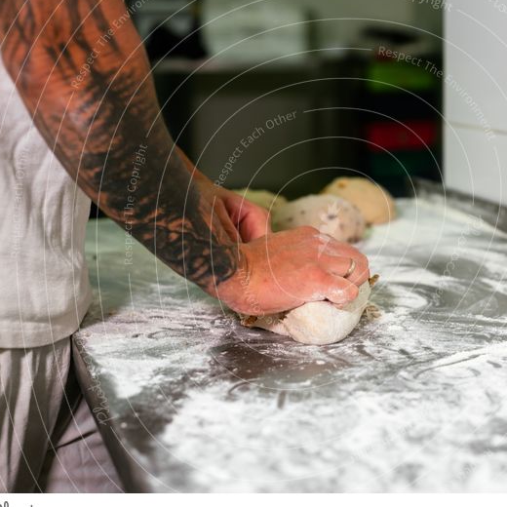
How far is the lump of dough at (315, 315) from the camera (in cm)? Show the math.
Endpoints: (243, 324), (371, 285)
Real size ≈ 14.3 cm
Size in pixels = sqrt((371 - 243)^2 + (324 - 285)^2) = 134 px
Focal length ≈ 800 px
Distance = focal length * real size / size in pixels = 800 * 14.3 / 134 = 85.4 cm
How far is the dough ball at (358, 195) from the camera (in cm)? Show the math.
Endpoints: (335, 178), (394, 219)
Real size ≈ 13.1 cm
Size in pixels = sqrt((394 - 335)^2 + (219 - 178)^2) = 72 px
Distance = focal length * real size / size in pixels = 800 * 13.1 / 72 = 145.6 cm
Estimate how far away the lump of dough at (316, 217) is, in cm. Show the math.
Endpoints: (275, 210), (367, 227)
Real size ≈ 15.2 cm
Size in pixels = sqrt((367 - 275)^2 + (227 - 210)^2) = 94 px
Distance = focal length * real size / size in pixels = 800 * 15.2 / 94 = 129.4 cm
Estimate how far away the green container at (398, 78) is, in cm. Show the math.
Endpoints: (366, 77), (438, 78)
Real size ≈ 22.2 cm
Size in pixels = sqrt((438 - 366)^2 + (78 - 77)^2) = 72 px
Distance = focal length * real size / size in pixels = 800 * 22.2 / 72 = 246.7 cm
